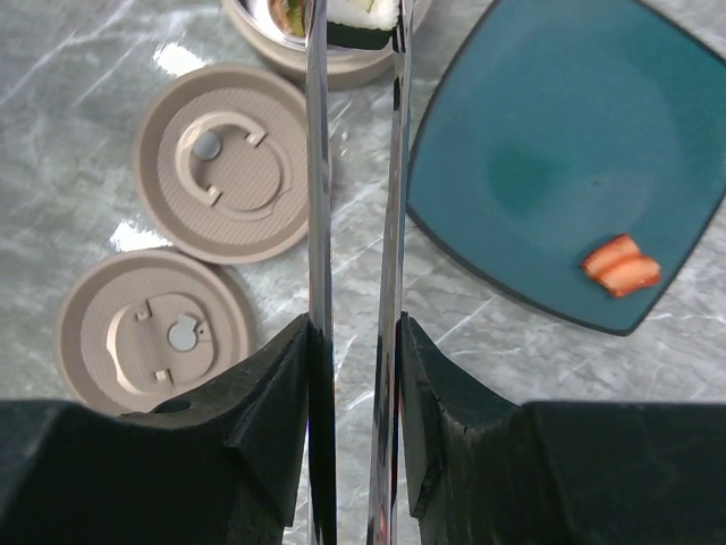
depth from camera for the point at (661, 184)
No need to be exact. Answer: 274 millimeters
From the camera, how far is the point at (51, 335)? No need to be exact. Answer: 278 millimeters
How far is the point at (525, 226) from where the picture was taken? No need to be exact. Answer: 274 millimeters
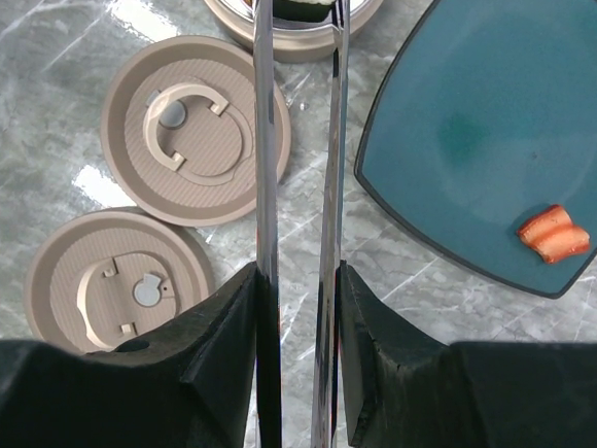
depth from camera for the point at (430, 417)
No need to be exact. Answer: 38 millimeters
From the camera, how far is the point at (302, 265)? No need to be exact. Answer: 279 millimeters
How far is the point at (583, 112) from where the picture was taken? No need to be exact. Answer: 258 millimeters
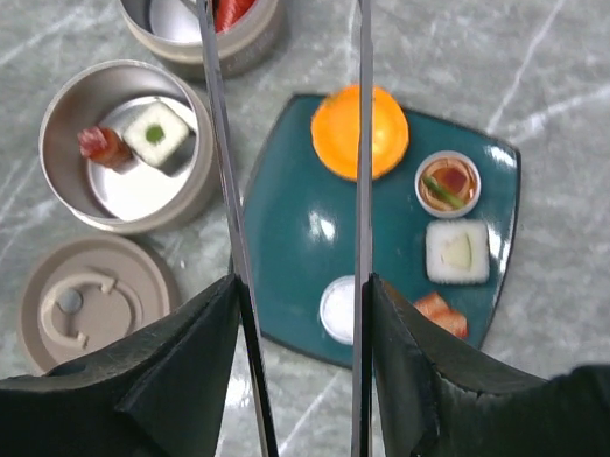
depth from camera for the point at (170, 55)
No need to be exact. Answer: 321 millimeters
From the camera, how far is the point at (589, 175)? No need to be exact. Answer: 328 millimeters
How far is the point at (91, 361) from where the picture was taken? No need to be exact. Answer: 82 millimeters
